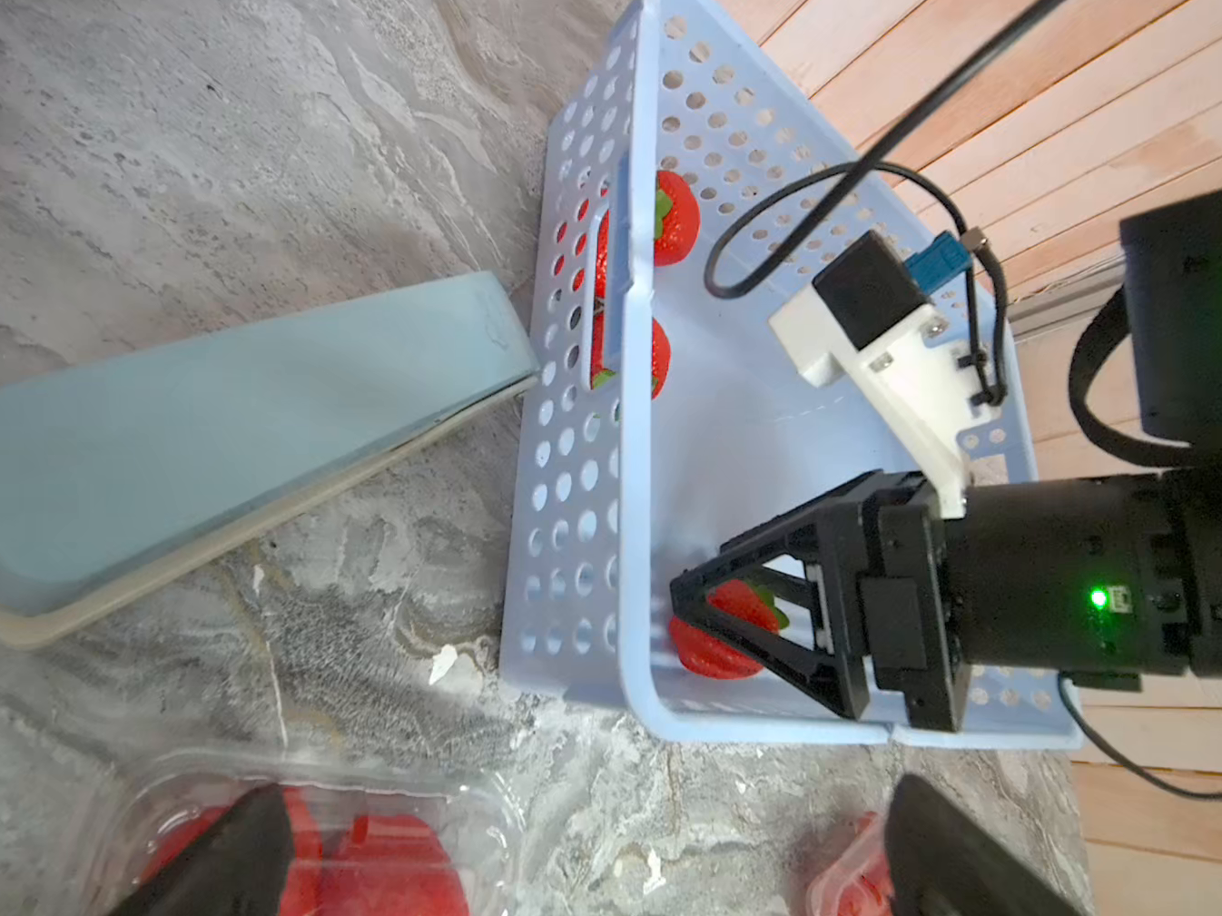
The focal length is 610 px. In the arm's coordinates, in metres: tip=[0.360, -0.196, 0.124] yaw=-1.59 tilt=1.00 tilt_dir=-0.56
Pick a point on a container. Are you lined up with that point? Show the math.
Container: at (682, 476)
Going straight down, the gripper lands at: (346, 753)
Gap right in the image ≈ 0.141 m
Gap up in the image ≈ 0.104 m
Image right, in the arm's axes = (cos(yaw), sin(yaw)) = (cos(-1.59), sin(-1.59)) = (-0.019, -1.000)
Image up, in the arm's axes = (-sin(yaw), cos(yaw)) = (1.000, -0.019)
Move = gap right · image right + gap up · image up = 0.141 · (-0.019, -1.000) + 0.104 · (1.000, -0.019) = (0.101, -0.143) m
Target = tip + move = (0.360, -0.196) + (0.101, -0.143) = (0.461, -0.339) m
Length of the move = √(0.101² + (-0.143)²) = 0.175 m
Lined up (within 0.02 m)? 0.175 ≥ 0.02, so no
